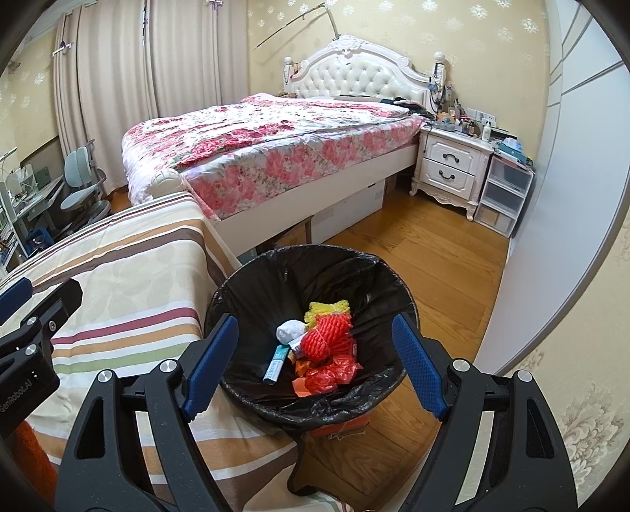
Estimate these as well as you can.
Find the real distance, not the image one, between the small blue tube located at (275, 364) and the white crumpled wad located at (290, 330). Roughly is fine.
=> 6 cm.
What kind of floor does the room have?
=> The room has a brown wood-look plank floor.
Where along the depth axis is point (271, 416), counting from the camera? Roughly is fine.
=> 19 cm.
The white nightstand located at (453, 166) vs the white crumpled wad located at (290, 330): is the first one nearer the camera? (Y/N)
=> N.
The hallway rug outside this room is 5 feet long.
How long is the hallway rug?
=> The hallway rug is 5 feet long.
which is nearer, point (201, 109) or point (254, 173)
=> Point (254, 173).
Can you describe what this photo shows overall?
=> A gripper with blue pads reaches into a bedroom, with an open bin lined with a black bag between its jaws. Behind it are a bed with pink floral bedding, a white nightstand and long curtains. Striped fabric covers something on the left, and a desk chair stands farther back.
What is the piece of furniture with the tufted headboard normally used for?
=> Sleeping
